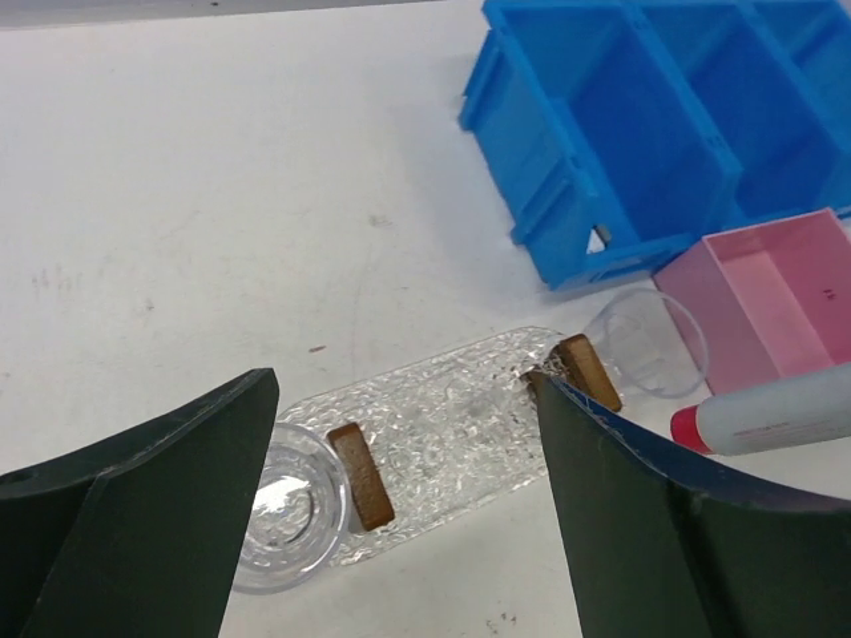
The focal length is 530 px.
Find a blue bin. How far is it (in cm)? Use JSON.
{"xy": [652, 126], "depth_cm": 47.7}
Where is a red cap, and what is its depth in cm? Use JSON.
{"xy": [684, 422], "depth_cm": 28.3}
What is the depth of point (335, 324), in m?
0.409
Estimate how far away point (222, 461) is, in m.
0.113
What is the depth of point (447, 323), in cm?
43.3
